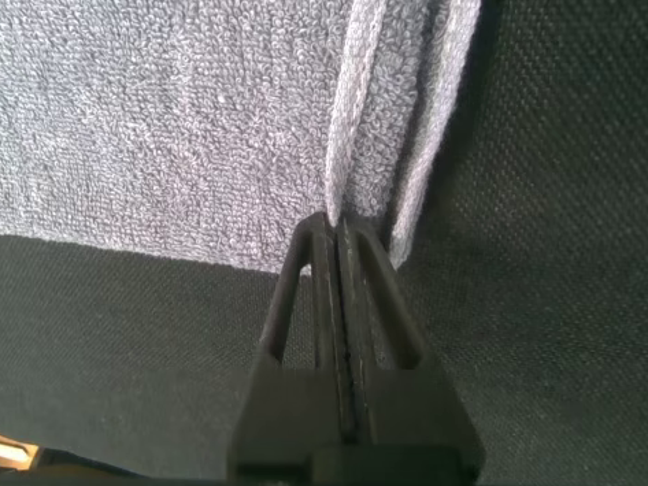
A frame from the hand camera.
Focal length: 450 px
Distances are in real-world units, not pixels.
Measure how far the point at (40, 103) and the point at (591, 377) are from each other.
~7.6 in

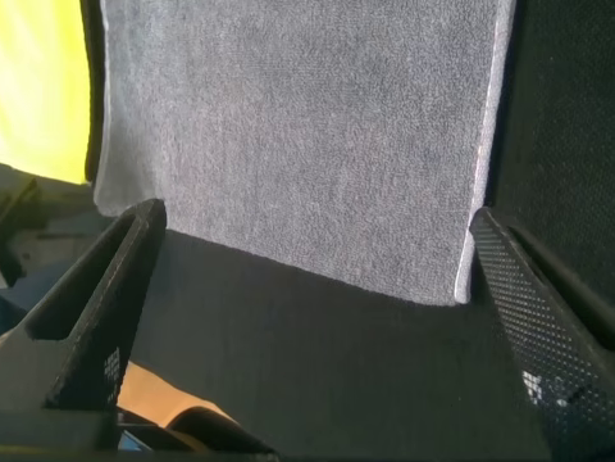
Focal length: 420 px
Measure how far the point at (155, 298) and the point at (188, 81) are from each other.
~8.3 in

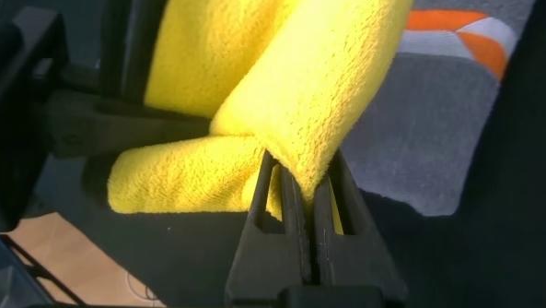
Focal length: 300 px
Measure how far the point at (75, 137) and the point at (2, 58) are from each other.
~1.6 in

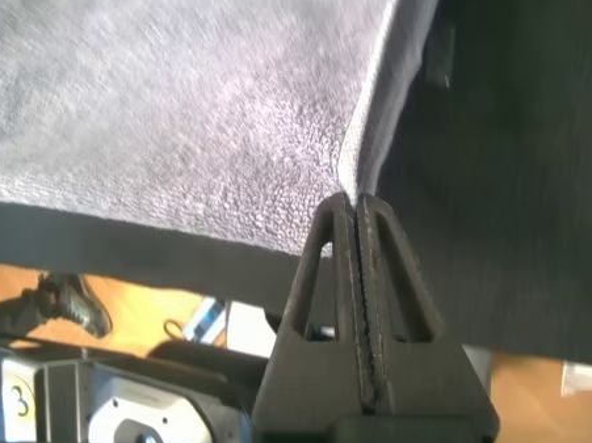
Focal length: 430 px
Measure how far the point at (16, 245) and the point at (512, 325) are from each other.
~18.3 in

